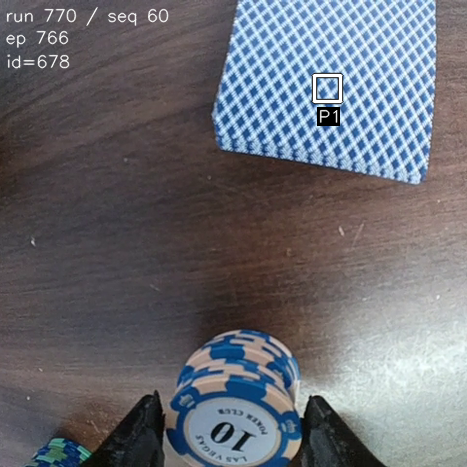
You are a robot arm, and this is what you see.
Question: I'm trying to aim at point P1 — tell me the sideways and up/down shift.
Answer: 2.6 cm to the right and 9.2 cm up

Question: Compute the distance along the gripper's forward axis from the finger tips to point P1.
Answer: approx. 3.0 cm

